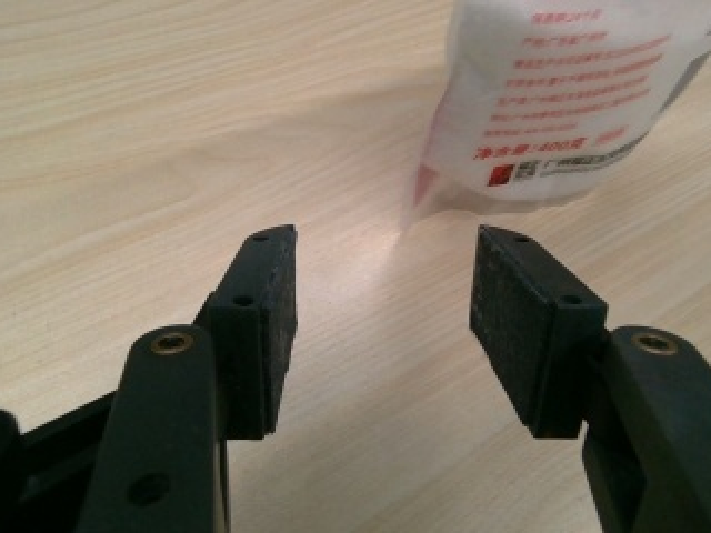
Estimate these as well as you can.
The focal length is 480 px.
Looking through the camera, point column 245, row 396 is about 79 millimeters away.
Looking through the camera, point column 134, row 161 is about 184 millimeters away.
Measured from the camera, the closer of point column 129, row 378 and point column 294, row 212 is point column 129, row 378.
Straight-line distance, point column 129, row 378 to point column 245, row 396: 20 millimeters.
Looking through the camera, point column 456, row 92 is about 128 millimeters away.
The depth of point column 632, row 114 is 152 millimeters.
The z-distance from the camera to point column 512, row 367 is 93 millimeters.
